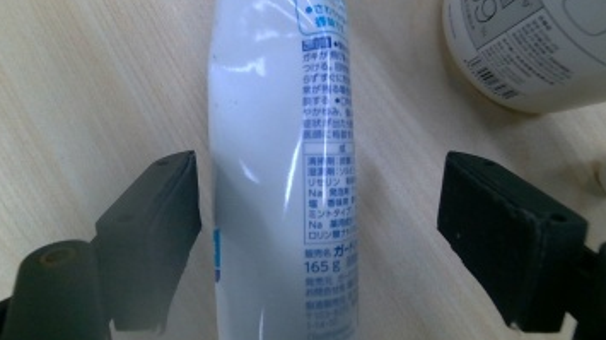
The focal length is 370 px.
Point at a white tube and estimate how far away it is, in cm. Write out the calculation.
Location: (280, 99)
Edge pixels: (212, 155), (352, 151)
Apparent size = √((352 - 212)² + (155 - 151)²) = 140 px
Physical size ≈ 3.6 cm
Depth = focal length · physical size / apparent size = 370 · 3.6 / 140 = 9.5 cm
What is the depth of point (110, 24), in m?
0.131
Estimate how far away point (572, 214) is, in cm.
6.5
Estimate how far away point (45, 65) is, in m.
0.128
